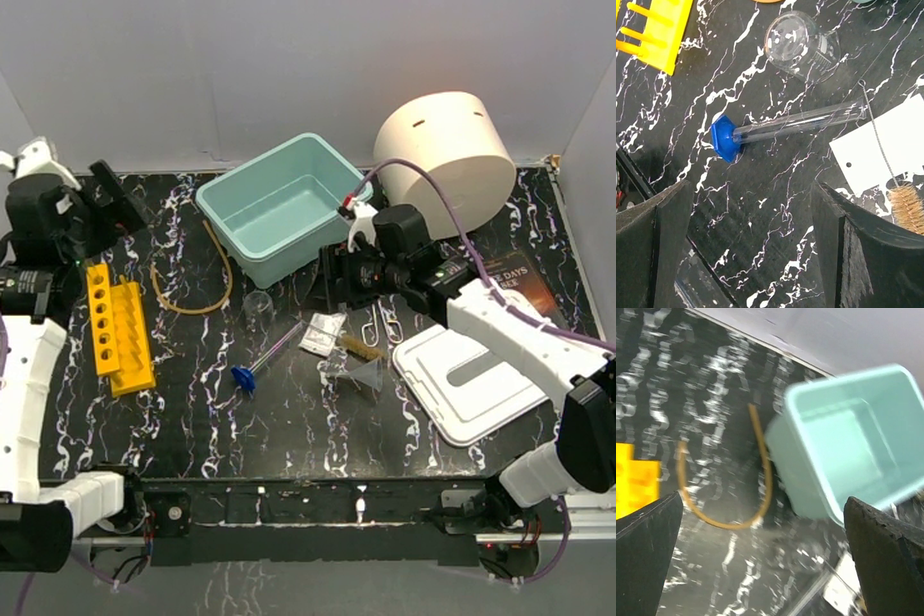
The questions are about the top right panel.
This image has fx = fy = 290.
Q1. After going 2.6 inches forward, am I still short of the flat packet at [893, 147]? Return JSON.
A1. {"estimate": true}

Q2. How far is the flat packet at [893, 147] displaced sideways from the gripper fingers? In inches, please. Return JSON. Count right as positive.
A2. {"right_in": 5.2}

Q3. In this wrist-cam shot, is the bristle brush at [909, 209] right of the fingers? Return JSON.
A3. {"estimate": true}

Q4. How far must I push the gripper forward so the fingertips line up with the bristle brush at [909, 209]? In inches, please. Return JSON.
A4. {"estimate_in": 1.6}

